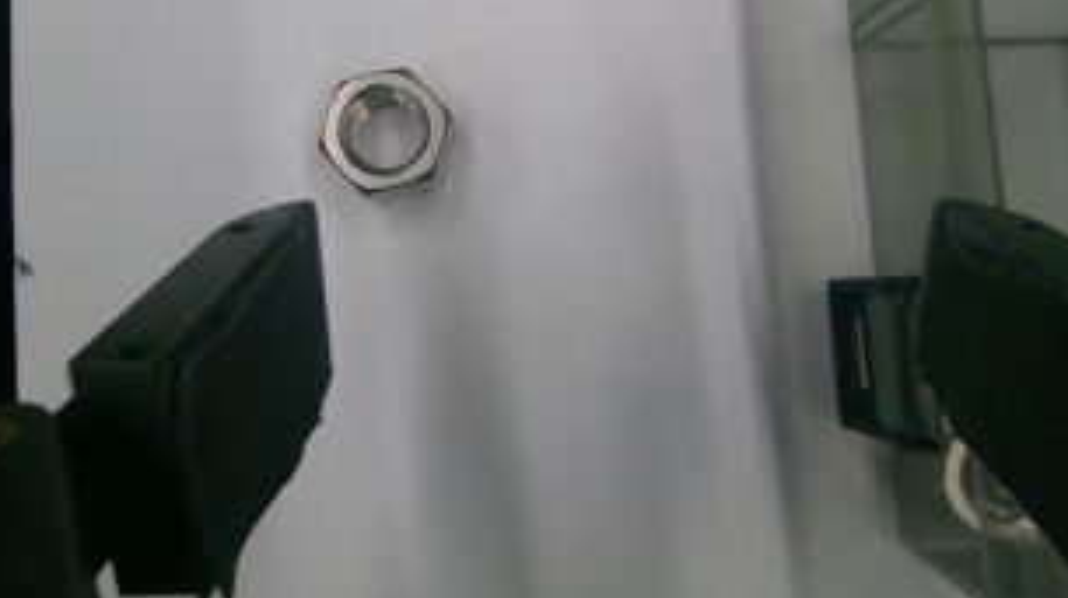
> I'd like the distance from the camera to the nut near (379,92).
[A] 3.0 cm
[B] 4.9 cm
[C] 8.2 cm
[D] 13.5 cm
D
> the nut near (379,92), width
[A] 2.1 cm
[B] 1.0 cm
A
